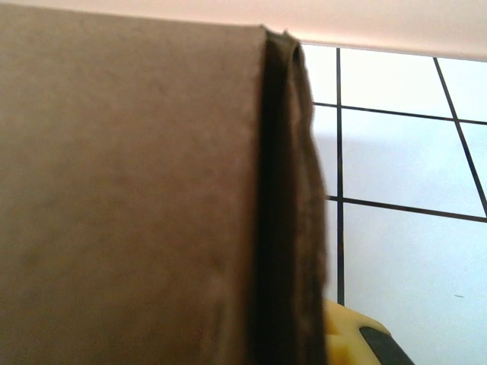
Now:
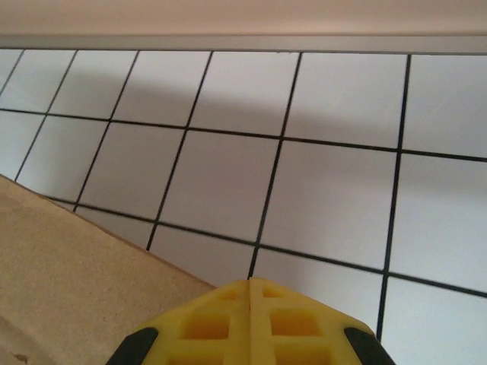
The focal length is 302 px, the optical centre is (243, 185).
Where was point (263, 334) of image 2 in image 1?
on the gripper
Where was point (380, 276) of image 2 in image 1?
[335, 202]
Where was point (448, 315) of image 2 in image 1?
[404, 231]
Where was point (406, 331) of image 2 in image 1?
[368, 250]
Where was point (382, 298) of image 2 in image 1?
[339, 221]
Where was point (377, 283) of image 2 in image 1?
[333, 208]
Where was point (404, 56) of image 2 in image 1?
[334, 48]
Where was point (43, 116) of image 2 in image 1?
out of view
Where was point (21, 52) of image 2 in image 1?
out of view
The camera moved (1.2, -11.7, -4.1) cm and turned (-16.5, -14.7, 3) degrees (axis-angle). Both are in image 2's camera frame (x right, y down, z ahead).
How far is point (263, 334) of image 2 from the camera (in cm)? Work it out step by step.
Same point in image 1: it moves with the camera, so can't triangulate
Depth by eye ≈ 6.1 cm
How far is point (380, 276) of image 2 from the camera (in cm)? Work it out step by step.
Same point in image 1: (335, 202)
Lens distortion: small
With the camera's turn undone = (335, 202) rotated by (16.5, 14.7, -3) degrees = (433, 102)
Shift in y = 102 - 276 = -174 px
Pixels from centre = 102 - 185 = -83 px
Depth = (focal length × move down - pixels from centre × move ahead) / shift = (302 × (-11.7) - (-83) × (-4.1)) / (-174) = (-3533.4 - 340.3) / (-174) = -3873.7 / (-174) = 22.3 cm
